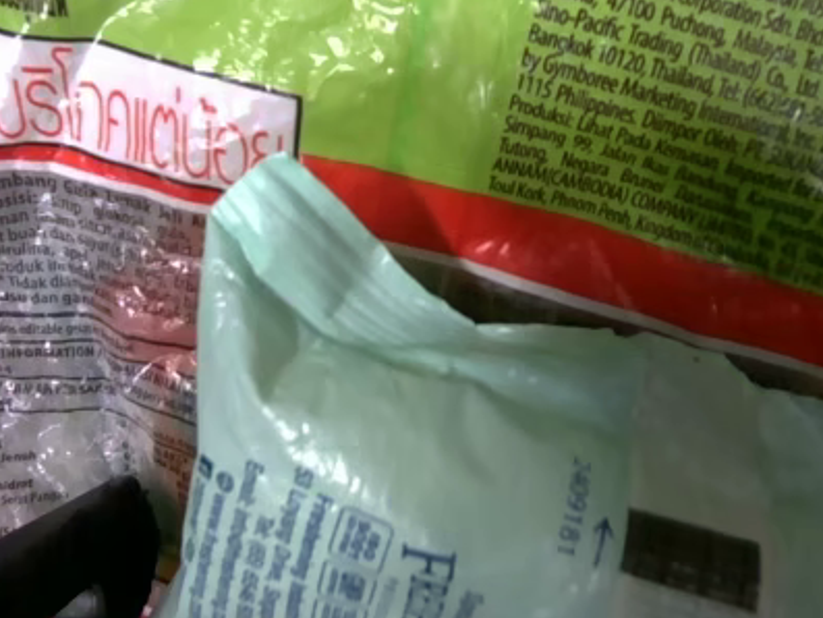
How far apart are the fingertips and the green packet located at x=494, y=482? The straight-line distance between the gripper tips and the green packet located at x=494, y=482 is 35mm.
